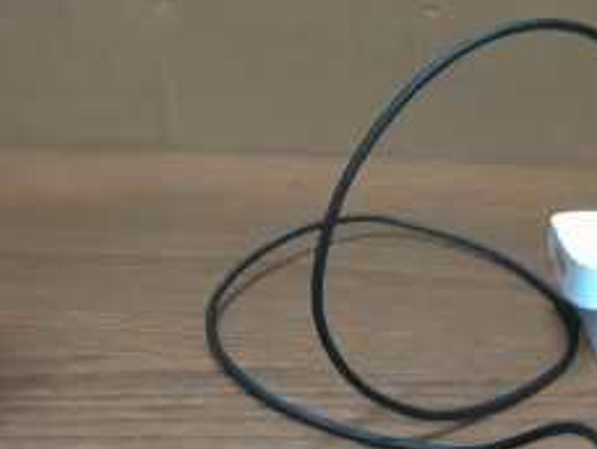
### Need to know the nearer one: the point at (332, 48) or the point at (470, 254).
point at (470, 254)

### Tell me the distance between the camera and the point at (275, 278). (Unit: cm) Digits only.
47.8

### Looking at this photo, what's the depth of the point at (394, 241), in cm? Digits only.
51.1

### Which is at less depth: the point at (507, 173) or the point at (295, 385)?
point at (295, 385)

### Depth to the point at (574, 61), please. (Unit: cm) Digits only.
57.2

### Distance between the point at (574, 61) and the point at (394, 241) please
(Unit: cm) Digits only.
18.9

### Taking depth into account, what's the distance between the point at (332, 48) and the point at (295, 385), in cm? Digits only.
27.9

